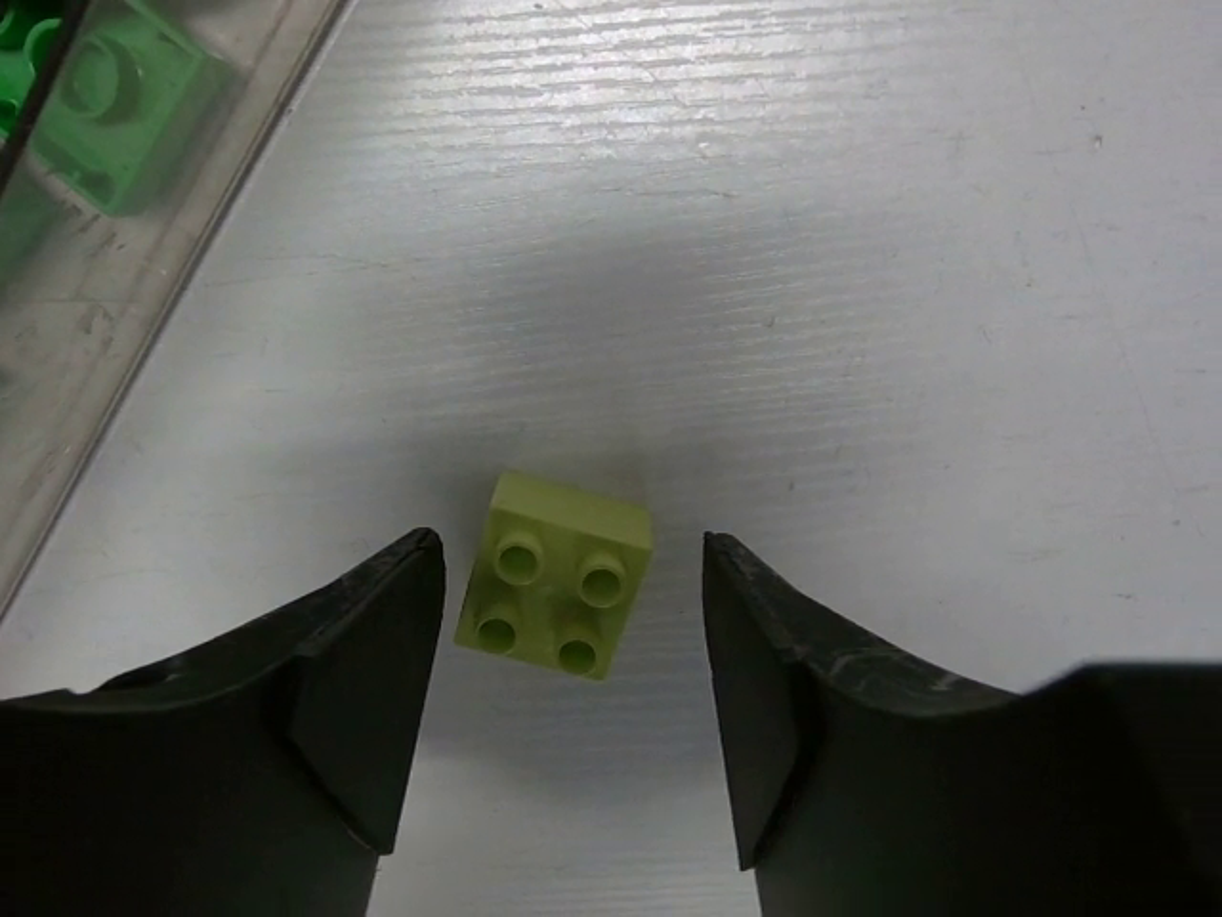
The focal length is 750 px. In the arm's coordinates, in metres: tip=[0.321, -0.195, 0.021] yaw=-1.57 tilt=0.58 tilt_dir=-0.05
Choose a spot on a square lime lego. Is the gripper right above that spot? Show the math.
Square lime lego: at (566, 553)
Where the gripper would land: (569, 549)
Error right in the picture ~ -0.001 m
Error up in the picture ~ 0.003 m
Picture right, in the arm's axes = (cos(yaw), sin(yaw)) = (cos(-1.57), sin(-1.57)) = (0.001, -1.000)
Picture up, in the arm's axes = (-sin(yaw), cos(yaw)) = (1.000, 0.001)
Move = error right * picture right + error up * picture up = -0.001 * (0.001, -1.000) + 0.003 * (1.000, 0.001) = (0.003, 0.001) m
New position = tip + move = (0.321, -0.195) + (0.003, 0.001) = (0.324, -0.194) m
Distance to move = sqrt(0.003**2 + 0.001**2) = 0.003 m
Lined up (within 0.02 m)? 0.003 < 0.02, so yes
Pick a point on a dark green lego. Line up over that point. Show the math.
Dark green lego: at (138, 85)
Where the gripper would land: (569, 549)
Error right in the picture ~ -0.069 m
Error up in the picture ~ 0.084 m
Picture right, in the arm's axes = (cos(yaw), sin(yaw)) = (cos(-1.57), sin(-1.57)) = (0.001, -1.000)
Picture up, in the arm's axes = (-sin(yaw), cos(yaw)) = (1.000, 0.001)
Move = error right * picture right + error up * picture up = -0.069 * (0.001, -1.000) + 0.084 * (1.000, 0.001) = (0.084, 0.069) m
New position = tip + move = (0.321, -0.195) + (0.084, 0.069) = (0.405, -0.126) m
Distance to move = sqrt(0.084**2 + 0.069**2) = 0.109 m
Lined up before moving (within 0.02 m)? 0.109 >= 0.02, so no
